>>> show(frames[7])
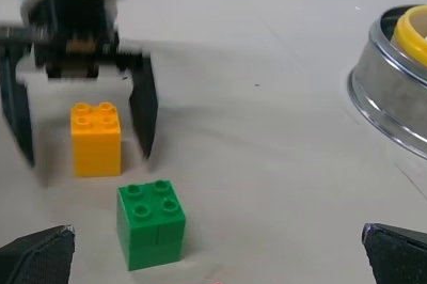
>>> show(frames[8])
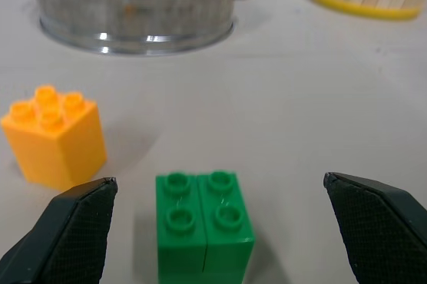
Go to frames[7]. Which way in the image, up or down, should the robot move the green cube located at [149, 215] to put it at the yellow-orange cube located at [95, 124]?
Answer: Up.
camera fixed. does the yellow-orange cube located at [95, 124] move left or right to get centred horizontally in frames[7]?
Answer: Right.
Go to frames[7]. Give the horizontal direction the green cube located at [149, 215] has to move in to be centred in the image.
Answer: Right.
